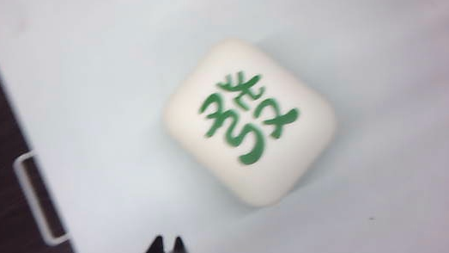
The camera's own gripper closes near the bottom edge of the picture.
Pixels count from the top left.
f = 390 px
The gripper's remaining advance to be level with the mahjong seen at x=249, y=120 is 14 cm.
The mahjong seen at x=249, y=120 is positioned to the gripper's right.
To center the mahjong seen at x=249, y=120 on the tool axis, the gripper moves 4 cm to the right and 5 cm down.
